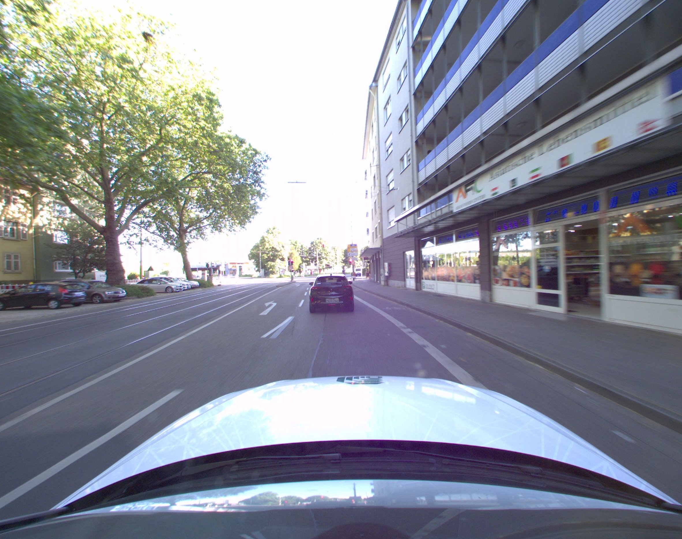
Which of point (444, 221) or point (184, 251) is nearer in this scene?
point (444, 221)

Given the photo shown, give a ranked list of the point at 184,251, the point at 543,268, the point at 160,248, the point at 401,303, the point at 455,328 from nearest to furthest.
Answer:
the point at 455,328
the point at 543,268
the point at 401,303
the point at 184,251
the point at 160,248

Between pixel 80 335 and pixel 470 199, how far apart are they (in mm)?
11800

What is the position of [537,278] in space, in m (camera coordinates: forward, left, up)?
(7.86, -5.77, -0.25)

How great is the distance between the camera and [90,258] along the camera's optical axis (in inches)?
1184

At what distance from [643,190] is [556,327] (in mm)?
3607

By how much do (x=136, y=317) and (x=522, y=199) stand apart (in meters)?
13.6

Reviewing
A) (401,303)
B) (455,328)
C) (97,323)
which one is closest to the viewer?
(455,328)

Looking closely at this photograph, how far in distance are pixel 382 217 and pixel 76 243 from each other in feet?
99.2

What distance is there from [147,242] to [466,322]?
38811 millimetres

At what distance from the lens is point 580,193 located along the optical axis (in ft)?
21.0

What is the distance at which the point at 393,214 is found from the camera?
69.6 feet

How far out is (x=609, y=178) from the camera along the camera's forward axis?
5666 mm

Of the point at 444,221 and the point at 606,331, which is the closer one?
the point at 606,331

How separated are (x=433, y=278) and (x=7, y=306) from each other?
22.9 meters

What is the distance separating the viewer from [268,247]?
79199mm

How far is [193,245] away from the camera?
39490 mm

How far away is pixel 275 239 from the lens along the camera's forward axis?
81.2 metres

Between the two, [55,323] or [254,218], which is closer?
[55,323]

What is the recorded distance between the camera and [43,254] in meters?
29.4

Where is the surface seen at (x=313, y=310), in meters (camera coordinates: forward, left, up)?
(10.20, 0.95, -1.45)

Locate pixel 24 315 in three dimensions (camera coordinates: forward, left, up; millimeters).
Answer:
(14328, 15170, -2165)

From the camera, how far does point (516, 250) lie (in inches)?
336
